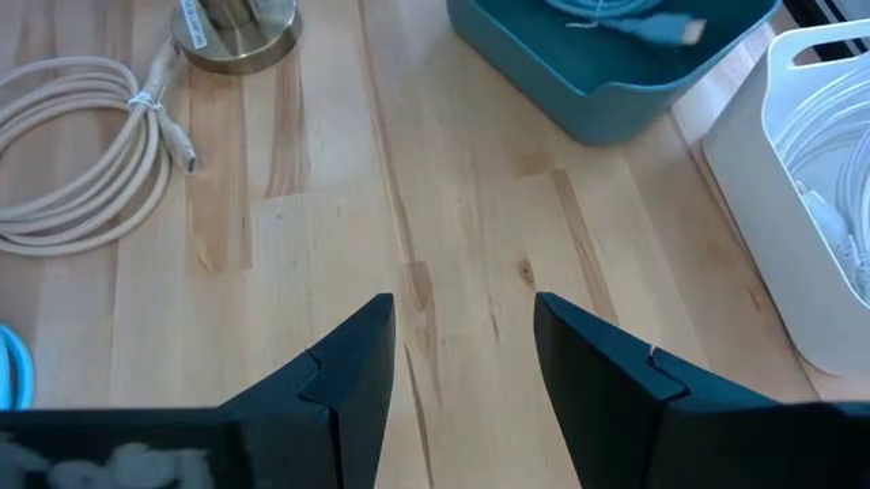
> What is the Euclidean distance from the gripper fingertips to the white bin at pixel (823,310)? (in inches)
9.6
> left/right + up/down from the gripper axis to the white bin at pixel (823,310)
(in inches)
right: 8.1 / down: 2.5
